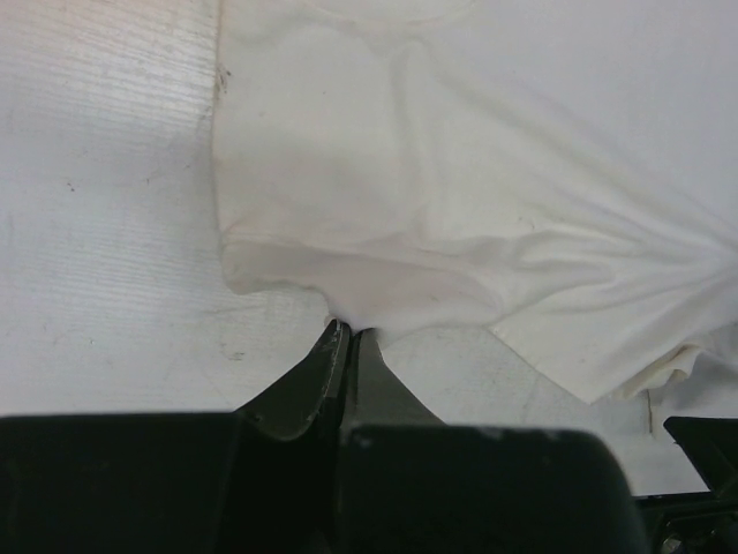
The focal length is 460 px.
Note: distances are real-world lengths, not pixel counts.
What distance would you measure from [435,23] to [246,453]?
0.955ft

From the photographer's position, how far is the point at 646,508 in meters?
0.501

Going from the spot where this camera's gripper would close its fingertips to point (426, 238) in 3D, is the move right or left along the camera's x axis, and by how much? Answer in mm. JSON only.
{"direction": "right", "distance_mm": 47}

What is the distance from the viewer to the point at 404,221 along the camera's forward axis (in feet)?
1.016

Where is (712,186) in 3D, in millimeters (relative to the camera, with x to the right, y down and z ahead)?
(291, -81, 377)

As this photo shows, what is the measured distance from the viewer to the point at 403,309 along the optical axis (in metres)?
0.330

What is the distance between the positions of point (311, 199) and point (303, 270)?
0.153 ft

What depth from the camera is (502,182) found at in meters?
0.322

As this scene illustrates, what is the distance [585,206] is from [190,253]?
0.286m

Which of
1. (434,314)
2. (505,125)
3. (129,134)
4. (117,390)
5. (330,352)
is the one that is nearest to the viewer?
(330,352)

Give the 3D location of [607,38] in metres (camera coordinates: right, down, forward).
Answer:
(0.165, -0.167, 0.307)

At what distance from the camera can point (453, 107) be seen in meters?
0.290

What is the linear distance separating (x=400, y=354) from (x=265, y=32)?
0.225m

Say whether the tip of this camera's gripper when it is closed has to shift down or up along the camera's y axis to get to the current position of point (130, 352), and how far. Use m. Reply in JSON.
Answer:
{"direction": "down", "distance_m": 0.026}

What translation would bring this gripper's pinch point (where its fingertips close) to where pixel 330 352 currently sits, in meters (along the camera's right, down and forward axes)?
(-0.004, 0.000, -0.037)

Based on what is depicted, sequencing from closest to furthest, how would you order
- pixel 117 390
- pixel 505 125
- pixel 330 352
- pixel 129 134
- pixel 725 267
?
1. pixel 330 352
2. pixel 129 134
3. pixel 117 390
4. pixel 505 125
5. pixel 725 267

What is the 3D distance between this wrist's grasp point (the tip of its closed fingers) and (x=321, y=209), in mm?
156

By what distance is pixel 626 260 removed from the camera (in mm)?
376

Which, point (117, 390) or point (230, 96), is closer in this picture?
point (230, 96)

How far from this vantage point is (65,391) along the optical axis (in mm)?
271

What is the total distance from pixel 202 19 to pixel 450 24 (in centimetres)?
14.3

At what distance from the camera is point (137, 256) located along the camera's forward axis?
260 mm

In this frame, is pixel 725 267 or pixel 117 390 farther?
pixel 725 267

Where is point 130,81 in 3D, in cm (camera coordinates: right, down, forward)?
(-12.2, -10.4, 23.3)

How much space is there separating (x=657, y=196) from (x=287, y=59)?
306 millimetres

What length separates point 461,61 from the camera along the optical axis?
0.281 meters

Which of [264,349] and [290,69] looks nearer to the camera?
[290,69]
